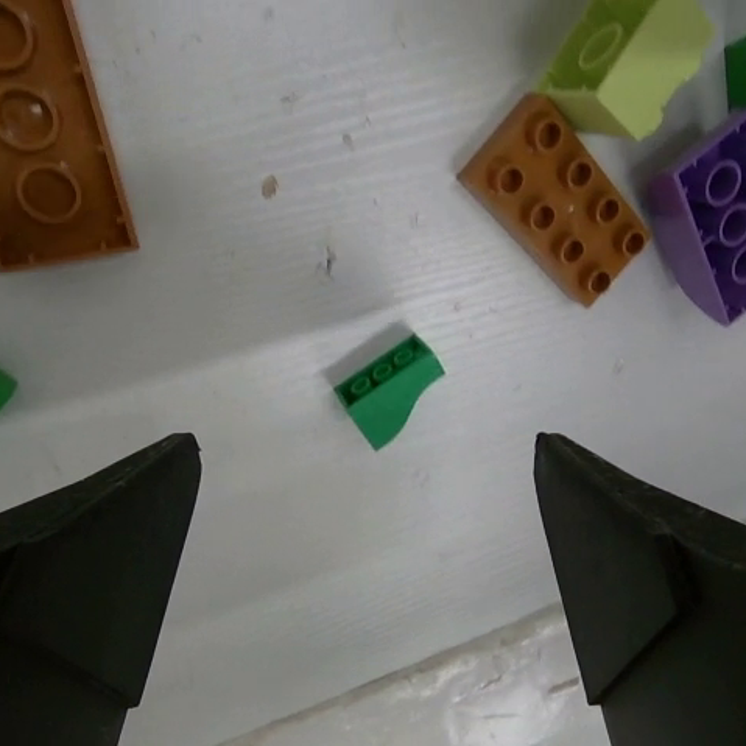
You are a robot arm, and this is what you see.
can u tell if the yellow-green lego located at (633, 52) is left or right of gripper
Right.
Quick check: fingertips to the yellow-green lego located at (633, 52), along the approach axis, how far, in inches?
2.9 inches.
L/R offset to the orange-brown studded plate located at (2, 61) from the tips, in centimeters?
7.4 centimeters left.
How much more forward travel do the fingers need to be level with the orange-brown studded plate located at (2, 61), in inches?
2.0 inches.
